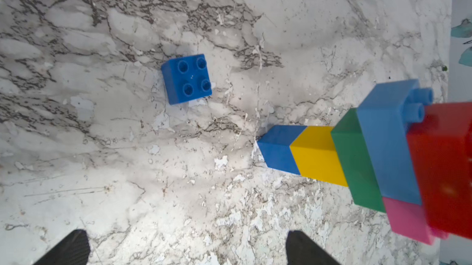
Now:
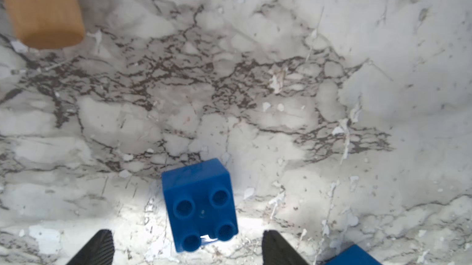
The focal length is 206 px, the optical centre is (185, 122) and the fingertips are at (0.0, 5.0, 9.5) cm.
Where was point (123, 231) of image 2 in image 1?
[138, 106]
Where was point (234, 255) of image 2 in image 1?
[208, 129]
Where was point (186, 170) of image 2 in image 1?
[177, 59]
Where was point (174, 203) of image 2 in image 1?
[177, 63]
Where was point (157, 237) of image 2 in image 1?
[160, 111]
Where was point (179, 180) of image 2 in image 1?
[176, 60]
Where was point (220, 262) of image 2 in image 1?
[200, 133]
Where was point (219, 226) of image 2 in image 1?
[203, 82]
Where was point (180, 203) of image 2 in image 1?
[181, 63]
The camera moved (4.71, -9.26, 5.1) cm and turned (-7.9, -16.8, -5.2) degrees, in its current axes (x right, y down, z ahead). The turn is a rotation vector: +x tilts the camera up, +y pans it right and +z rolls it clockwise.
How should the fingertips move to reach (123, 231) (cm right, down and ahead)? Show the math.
Same point in image 1: (138, 106)
Lens distortion: small
Without the rotation = (138, 106) rotated by (7.9, 16.8, 5.2) degrees = (202, 76)
Parallax in y = 76 - 231 = -155 px
Pixels from centre = 76 - 122 = -46 px
Depth = (focal length * move down - pixels from centre * move ahead) / parallax = (206 * (-9.26) - (-46) * 5.1) / (-155) = (-1907.56 - (-234.6)) / (-155) = -1672.96 / (-155) = 10.8 cm
Right of the camera ~ -3.2 cm
Down from the camera ~ 5.4 cm
Offset = (right, down, depth) - fingertips = (-3.2, 5.4, 10.8) - (0.0, 5.0, 9.5) = (-3.2, 0.4, 1.3) cm
Would the fingertips close on that exact spot? maybe
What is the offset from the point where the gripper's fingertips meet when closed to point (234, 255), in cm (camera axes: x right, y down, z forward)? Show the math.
Same point in image 1: (208, 129)
Lens distortion: small
Without the rotation = (208, 129) rotated by (7.9, 16.8, 5.2) degrees = (274, 105)
Parallax in y = 105 - 255 = -150 px
Pixels from centre = 105 - 122 = -17 px
Depth = (focal length * move down - pixels from centre * move ahead) / parallax = (206 * (-9.26) - (-17) * 5.1) / (-150) = (-1907.56 - (-86.7)) / (-150) = -1820.86 / (-150) = 12.1 cm
Right of the camera ~ 2.9 cm
Down from the camera ~ 7.3 cm
Offset = (right, down, depth) - fingertips = (2.9, 7.3, 12.1) - (0.0, 5.0, 9.5) = (2.9, 2.3, 2.6) cm
Would the fingertips close on that exact spot? no
